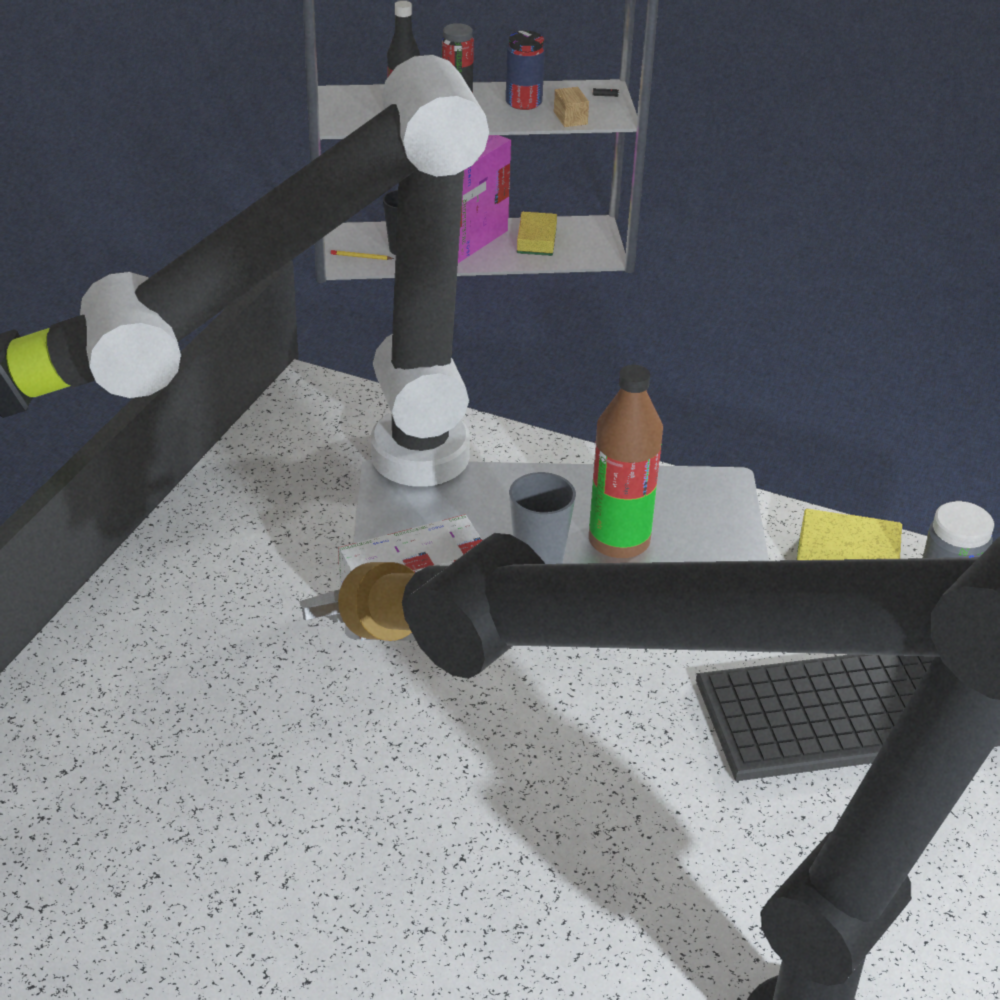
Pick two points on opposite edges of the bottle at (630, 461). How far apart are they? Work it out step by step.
True span ≈ 6.5 cm
Endpoints: (594, 458), (658, 464)
Span in pixels = √((658 - 594)² + (464 - 458)²) = 64 px
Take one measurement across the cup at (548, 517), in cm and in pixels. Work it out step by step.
True span ≈ 6.0 cm
Endpoints: (511, 511), (570, 522)
Span in pixels = √((570 - 511)² + (522 - 511)²) = 60 px
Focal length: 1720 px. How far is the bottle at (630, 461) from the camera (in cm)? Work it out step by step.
Distance from the camera = focal length × true span / span in pixels = 1720 × 6.5 / 64 = 174.7 cm
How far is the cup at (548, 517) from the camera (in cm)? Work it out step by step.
Distance from the camera = focal length × true span / span in pixels = 1720 × 6.0 / 60 = 172.0 cm
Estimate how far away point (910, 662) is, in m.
1.660
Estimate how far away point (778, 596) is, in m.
1.062
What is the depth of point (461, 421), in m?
1.910
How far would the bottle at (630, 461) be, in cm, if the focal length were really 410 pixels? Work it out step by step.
Distance from the camera = focal length × true span / span in pixels = 410 × 6.5 / 64 = 41.6 cm
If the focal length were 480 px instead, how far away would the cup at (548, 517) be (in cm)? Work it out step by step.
Distance from the camera = focal length × true span / span in pixels = 480 × 6.0 / 60 = 48.0 cm
